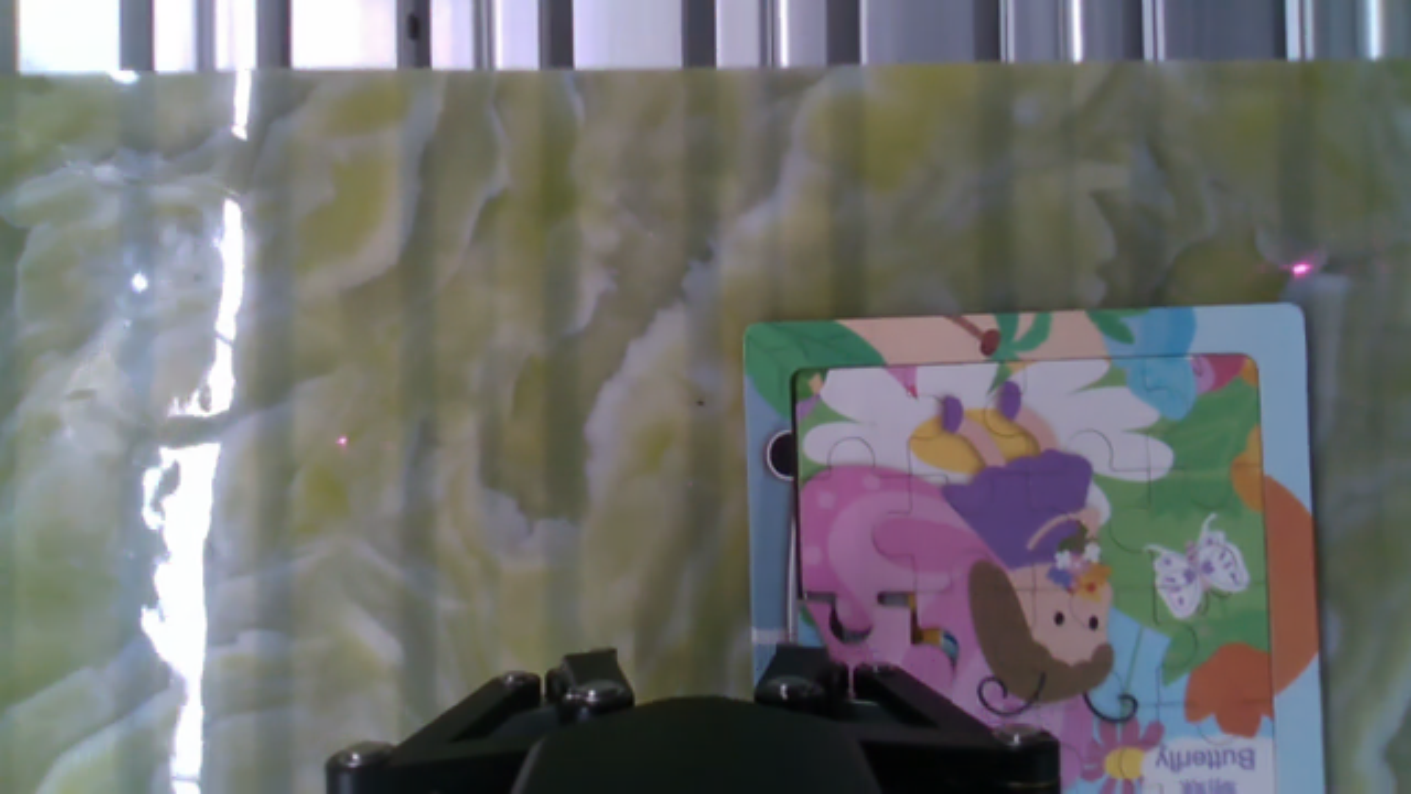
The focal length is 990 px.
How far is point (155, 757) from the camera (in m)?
0.28
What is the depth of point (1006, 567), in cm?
26.2
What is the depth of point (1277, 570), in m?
0.26
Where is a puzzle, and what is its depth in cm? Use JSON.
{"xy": [1030, 521], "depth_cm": 26.2}
